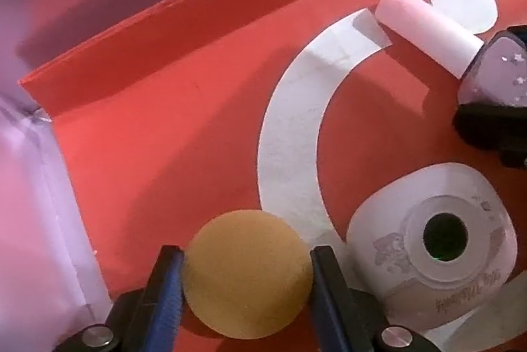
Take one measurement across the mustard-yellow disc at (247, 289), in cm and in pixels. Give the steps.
True size ≈ 3.7 cm
Edges: (247, 210), (247, 339)
Apparent size = 339 − 210 = 129 px
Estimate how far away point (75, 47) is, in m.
0.135
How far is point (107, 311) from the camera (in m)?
0.131
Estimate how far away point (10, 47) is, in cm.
12.7
